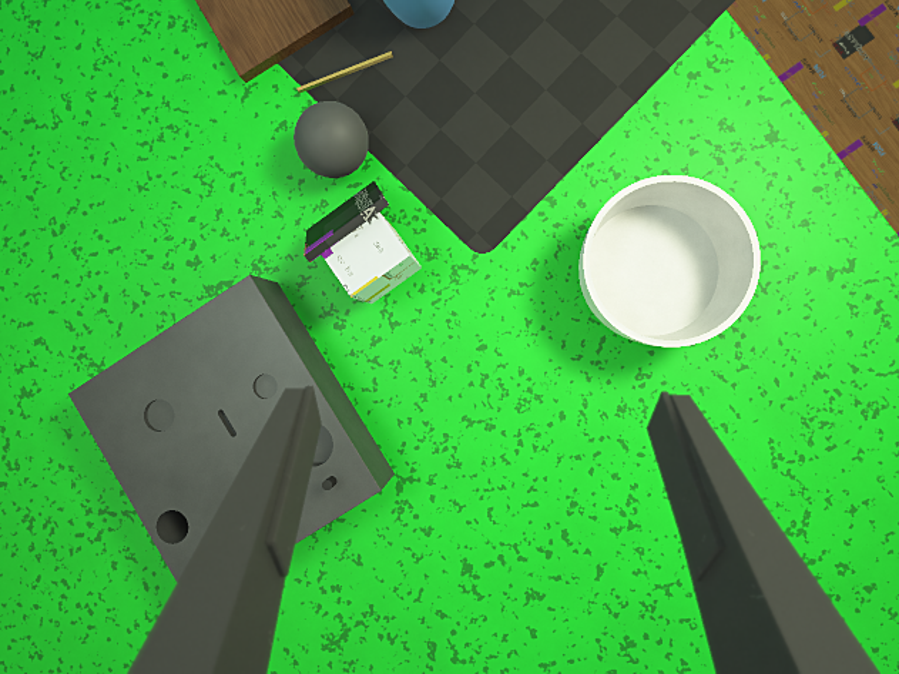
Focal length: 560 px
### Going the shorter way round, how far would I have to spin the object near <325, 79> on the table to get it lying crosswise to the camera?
19 deg

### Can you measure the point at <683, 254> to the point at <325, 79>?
0.321 m

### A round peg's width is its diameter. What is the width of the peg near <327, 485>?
0.007 m

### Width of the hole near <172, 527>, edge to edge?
0.025 m

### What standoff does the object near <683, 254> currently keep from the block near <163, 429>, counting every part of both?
0.198 m

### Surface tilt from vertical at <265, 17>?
90 deg

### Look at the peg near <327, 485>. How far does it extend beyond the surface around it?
0.012 m

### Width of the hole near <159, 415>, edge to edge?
0.024 m

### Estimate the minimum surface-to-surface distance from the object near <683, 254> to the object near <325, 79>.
0.215 m

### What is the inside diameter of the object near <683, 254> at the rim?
0.110 m

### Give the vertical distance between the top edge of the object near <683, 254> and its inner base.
0.050 m

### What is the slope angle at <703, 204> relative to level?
86 deg

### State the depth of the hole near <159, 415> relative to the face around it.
0.004 m

